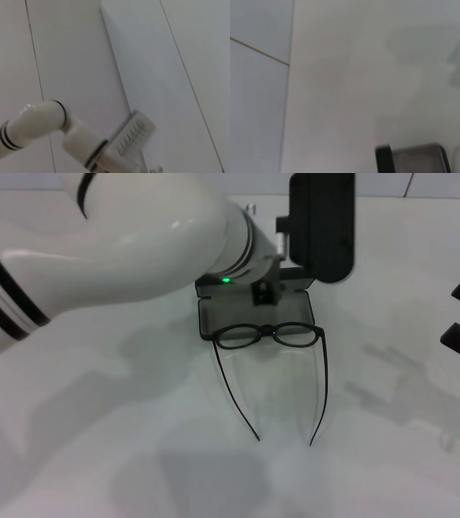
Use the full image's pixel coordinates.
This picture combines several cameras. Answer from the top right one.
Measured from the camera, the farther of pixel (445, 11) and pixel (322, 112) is pixel (322, 112).
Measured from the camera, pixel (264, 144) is 15.0 inches away.
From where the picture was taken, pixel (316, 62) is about 16.7 inches away.
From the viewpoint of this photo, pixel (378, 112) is 13.2 inches away.
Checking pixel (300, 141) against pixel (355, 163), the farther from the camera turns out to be pixel (300, 141).
